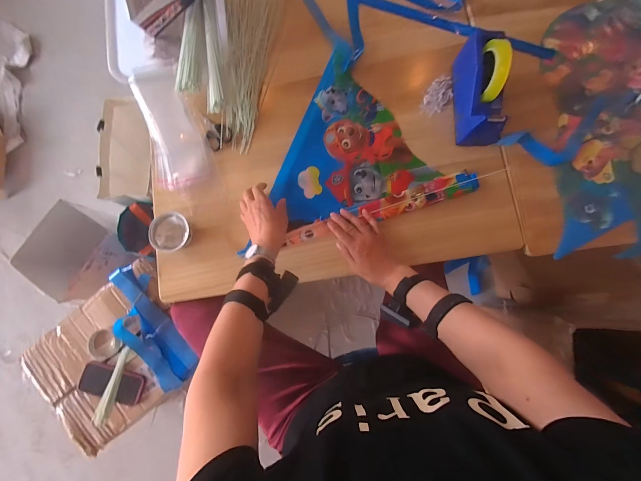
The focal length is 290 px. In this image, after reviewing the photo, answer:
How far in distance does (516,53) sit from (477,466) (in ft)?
3.005

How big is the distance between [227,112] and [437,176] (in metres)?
0.499

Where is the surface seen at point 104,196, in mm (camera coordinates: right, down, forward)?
(-719, -145, 954)

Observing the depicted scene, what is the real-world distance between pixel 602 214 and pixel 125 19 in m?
1.143

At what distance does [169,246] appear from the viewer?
60.7cm

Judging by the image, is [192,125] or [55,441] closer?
[192,125]

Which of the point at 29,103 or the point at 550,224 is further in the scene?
the point at 29,103

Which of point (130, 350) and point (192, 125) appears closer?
point (192, 125)

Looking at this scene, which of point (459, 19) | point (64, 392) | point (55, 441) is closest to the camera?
point (459, 19)

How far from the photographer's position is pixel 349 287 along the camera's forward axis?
1.146 meters

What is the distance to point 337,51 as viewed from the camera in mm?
679

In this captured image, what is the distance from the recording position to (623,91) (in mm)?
679

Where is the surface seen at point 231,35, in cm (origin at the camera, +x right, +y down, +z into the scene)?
(-21.0, -48.2, 67.4)

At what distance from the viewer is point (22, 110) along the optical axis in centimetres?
128.9

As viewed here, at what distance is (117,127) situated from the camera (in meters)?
1.018

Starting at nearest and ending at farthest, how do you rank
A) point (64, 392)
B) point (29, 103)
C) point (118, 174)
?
point (64, 392)
point (118, 174)
point (29, 103)

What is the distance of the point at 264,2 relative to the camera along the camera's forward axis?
0.705m

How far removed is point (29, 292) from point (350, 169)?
149.3 cm

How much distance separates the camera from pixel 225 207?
0.641m

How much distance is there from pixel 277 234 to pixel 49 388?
86.6cm

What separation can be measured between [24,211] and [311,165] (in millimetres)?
1355

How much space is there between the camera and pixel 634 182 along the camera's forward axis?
634mm

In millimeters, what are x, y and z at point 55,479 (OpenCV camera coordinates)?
(-1009, 909, 1092)
